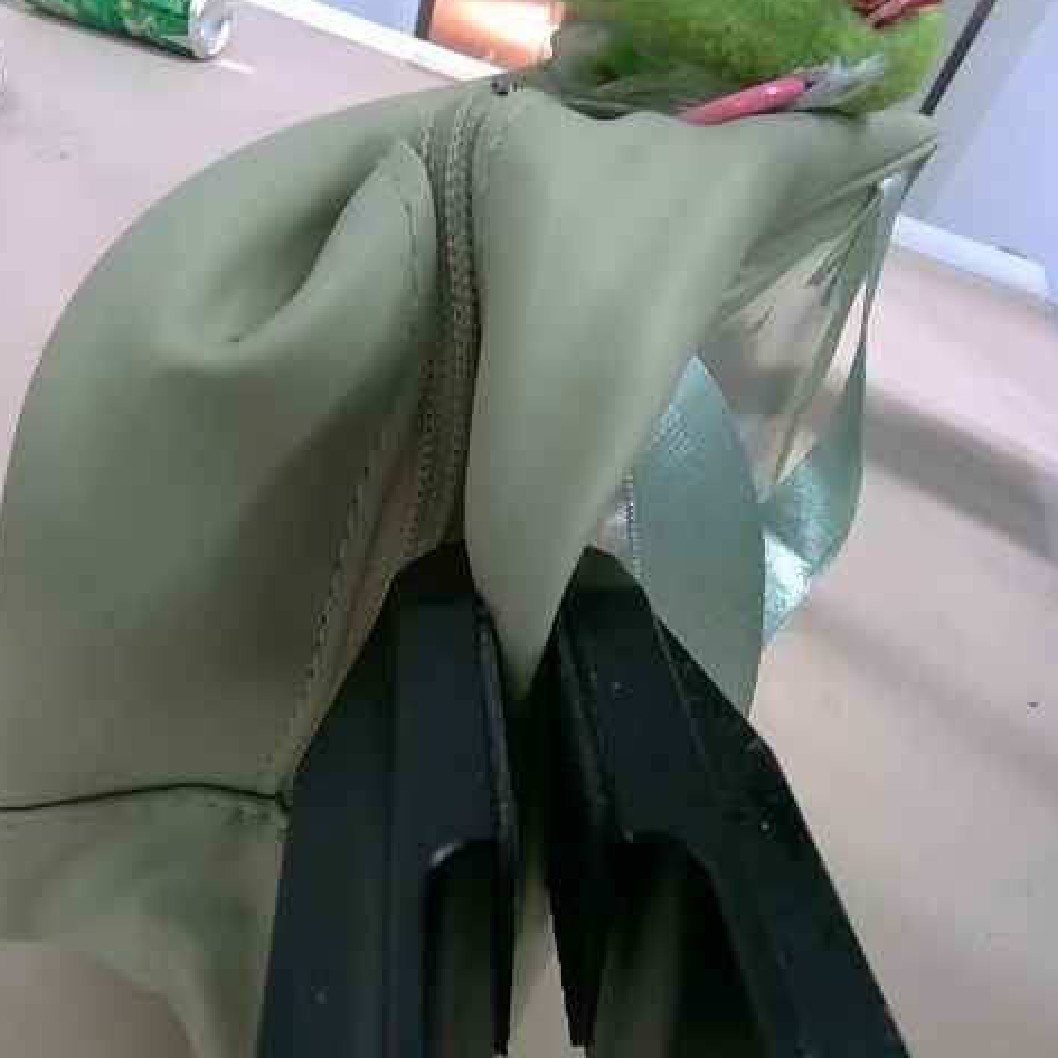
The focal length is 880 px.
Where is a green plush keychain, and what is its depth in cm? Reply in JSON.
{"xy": [649, 45], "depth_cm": 11.2}
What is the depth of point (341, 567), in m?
0.098
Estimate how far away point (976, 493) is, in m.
0.380
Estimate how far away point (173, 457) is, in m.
0.090
